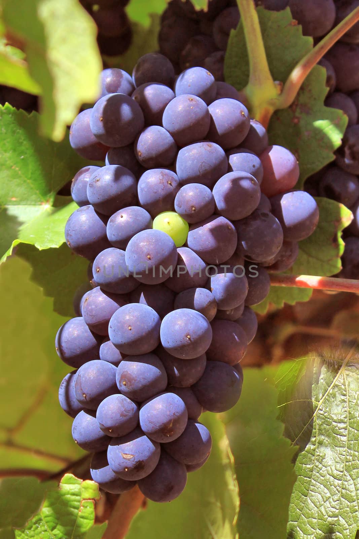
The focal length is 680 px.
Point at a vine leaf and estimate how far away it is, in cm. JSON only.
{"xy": [308, 103], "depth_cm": 26.6}
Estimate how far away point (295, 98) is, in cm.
26.7
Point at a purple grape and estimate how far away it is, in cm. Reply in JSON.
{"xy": [151, 256], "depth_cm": 20.9}
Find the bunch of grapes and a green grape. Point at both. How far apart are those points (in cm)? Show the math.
Bunch of grapes: pixel (169, 266), depth ≈ 21.4 cm
Green grape: pixel (172, 226), depth ≈ 22.2 cm
Difference across the image ≈ 1.3 cm
Depth difference = 22.2 − 21.4 = 0.8 cm
Distance = √(difference across the image² + depth difference²) = √(1.3² + 0.8²) = 1.5 cm
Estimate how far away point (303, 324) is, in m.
0.294
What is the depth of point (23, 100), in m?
0.276
